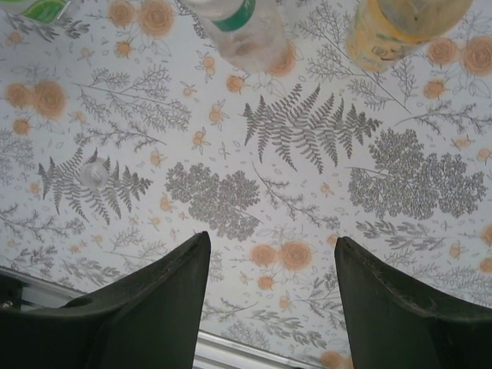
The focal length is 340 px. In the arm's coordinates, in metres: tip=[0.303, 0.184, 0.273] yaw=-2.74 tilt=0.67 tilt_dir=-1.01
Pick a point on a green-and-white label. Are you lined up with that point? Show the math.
Green-and-white label: pixel (241, 17)
Spot straight below the gripper: (302, 169)
Offset right in the image: about -0.033 m
Offset up in the image: about 0.121 m
Image right, in the arm's axes = (cos(yaw), sin(yaw)) = (cos(-2.74), sin(-2.74)) = (-0.920, -0.391)
Image up, in the arm's axes = (-sin(yaw), cos(yaw)) = (0.391, -0.920)
Move = offset right * image right + offset up * image up = -0.033 * (-0.920, -0.391) + 0.121 * (0.391, -0.920) = (0.078, -0.098) m
Goal = tip + move = (0.303, 0.184) + (0.078, -0.098) = (0.381, 0.086) m
Distance to move = sqrt(0.078^2 + (-0.098)^2) = 0.125 m
Lined up (within 0.02 m)? 0.125 >= 0.02, so no
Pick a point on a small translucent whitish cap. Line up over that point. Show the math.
Small translucent whitish cap: pixel (94, 174)
Spot straight below the gripper: (302, 169)
Offset right in the image: about -0.268 m
Offset up in the image: about -0.010 m
Image right, in the arm's axes = (cos(yaw), sin(yaw)) = (cos(-2.74), sin(-2.74)) = (-0.920, -0.391)
Image up, in the arm's axes = (-sin(yaw), cos(yaw)) = (0.391, -0.920)
Move = offset right * image right + offset up * image up = -0.268 * (-0.920, -0.391) + (-0.010) * (0.391, -0.920) = (0.243, 0.114) m
Goal = tip + move = (0.303, 0.184) + (0.243, 0.114) = (0.546, 0.298) m
Distance to move = sqrt(0.243^2 + 0.114^2) = 0.268 m
Lined up already (within 0.02 m)? 0.268 >= 0.02, so no
